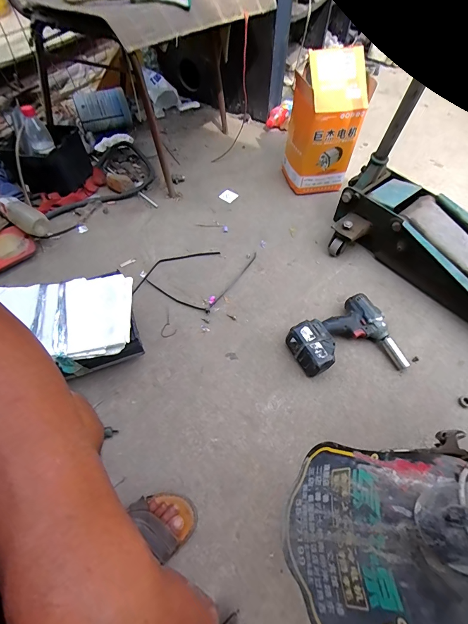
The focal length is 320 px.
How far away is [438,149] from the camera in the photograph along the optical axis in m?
1.158

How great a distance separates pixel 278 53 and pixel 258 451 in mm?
1215

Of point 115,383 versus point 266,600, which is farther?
point 115,383

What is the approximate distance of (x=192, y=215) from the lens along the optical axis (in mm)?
974

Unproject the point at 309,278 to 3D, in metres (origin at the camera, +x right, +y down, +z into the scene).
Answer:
(0.204, -0.091, 0.867)

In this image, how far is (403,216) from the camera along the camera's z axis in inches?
31.06

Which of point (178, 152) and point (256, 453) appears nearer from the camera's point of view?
point (256, 453)

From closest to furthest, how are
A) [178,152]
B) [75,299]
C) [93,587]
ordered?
[93,587], [75,299], [178,152]

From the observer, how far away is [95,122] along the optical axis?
1.148 m

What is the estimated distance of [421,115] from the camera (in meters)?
1.265

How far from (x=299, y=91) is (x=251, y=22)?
30.0 cm

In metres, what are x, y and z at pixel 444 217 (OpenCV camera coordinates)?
(0.533, -0.239, 0.806)

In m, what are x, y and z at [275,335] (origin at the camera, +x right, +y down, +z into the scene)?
(0.103, 0.058, 0.782)

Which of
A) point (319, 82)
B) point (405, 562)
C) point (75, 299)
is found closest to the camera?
point (405, 562)

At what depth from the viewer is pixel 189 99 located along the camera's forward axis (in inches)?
50.00

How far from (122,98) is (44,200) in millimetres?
471

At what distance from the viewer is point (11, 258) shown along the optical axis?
0.857 meters

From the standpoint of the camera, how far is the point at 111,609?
138 millimetres

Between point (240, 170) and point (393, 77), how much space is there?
0.910 m

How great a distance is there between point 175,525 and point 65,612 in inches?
19.44

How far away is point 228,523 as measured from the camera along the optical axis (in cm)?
58.2

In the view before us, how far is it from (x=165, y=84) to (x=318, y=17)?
2.163 feet

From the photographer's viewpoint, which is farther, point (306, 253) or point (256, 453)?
point (306, 253)
